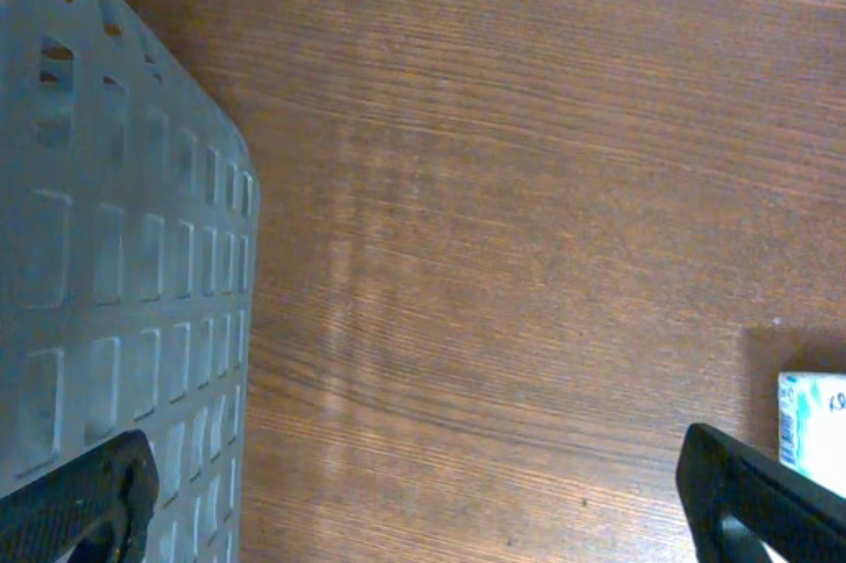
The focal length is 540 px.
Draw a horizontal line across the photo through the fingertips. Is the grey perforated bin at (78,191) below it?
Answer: no
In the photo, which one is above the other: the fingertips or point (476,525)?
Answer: the fingertips
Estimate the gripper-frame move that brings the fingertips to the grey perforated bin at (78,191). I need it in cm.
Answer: left 8.3 cm, up 3.3 cm and forward 5.3 cm
